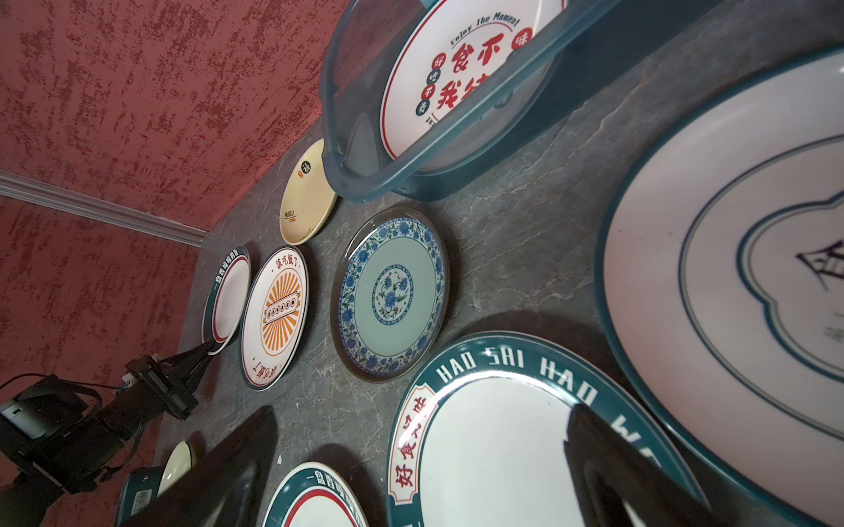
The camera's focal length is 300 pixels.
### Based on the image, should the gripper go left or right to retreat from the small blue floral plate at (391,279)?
Right

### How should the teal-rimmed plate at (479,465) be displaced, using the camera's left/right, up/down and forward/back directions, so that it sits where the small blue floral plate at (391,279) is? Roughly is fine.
Left by 3 inches; up by 4 inches; forward by 4 inches

